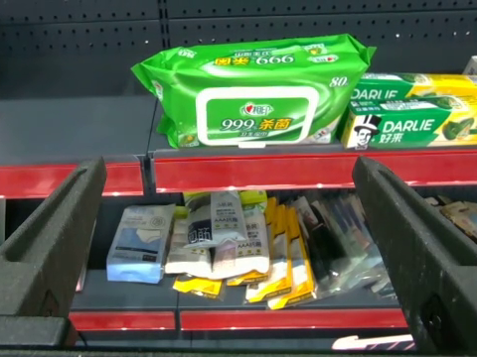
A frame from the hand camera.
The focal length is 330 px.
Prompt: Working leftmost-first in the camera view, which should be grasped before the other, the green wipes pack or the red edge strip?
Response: the green wipes pack

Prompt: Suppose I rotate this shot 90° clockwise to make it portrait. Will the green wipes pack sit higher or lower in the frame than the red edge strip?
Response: higher

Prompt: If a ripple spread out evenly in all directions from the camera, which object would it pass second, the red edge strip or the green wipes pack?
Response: the red edge strip

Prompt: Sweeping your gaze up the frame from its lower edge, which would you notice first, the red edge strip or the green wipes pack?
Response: the red edge strip

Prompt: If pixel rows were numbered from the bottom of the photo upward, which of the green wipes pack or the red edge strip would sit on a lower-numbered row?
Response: the red edge strip

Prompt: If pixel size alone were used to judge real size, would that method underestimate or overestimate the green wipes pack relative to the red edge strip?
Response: overestimate

